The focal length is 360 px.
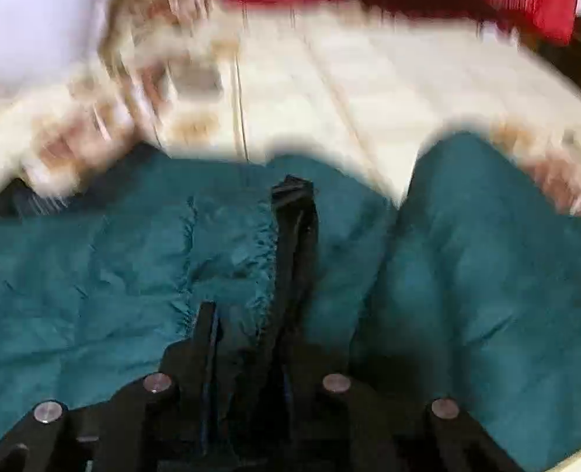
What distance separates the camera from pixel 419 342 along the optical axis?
0.369 ft

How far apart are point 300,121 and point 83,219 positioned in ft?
0.681

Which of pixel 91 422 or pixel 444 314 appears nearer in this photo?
pixel 91 422

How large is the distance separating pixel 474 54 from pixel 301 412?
57.3cm

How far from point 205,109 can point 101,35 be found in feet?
1.306

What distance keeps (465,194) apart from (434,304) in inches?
2.04

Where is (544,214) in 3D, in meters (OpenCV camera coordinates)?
(0.110, -0.008, 0.124)

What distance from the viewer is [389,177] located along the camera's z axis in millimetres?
263

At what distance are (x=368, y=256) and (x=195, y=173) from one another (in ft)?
0.402

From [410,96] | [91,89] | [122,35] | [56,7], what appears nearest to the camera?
[410,96]

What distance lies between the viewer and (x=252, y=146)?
291 mm

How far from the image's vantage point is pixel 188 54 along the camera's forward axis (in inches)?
17.48

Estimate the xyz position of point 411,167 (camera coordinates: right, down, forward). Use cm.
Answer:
(9.8, -5.3, 27.1)

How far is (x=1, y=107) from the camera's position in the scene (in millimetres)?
407

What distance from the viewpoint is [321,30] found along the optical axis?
490 millimetres

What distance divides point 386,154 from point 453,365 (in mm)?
211

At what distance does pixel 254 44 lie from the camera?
45.2cm

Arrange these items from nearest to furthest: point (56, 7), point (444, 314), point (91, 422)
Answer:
point (91, 422) → point (444, 314) → point (56, 7)

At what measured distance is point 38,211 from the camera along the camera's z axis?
0.675 feet

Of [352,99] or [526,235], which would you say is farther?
[352,99]

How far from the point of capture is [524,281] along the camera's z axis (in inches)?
4.16

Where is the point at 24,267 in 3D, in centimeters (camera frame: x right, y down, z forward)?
(-14.8, 2.0, 15.9)

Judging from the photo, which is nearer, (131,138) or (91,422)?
(91,422)
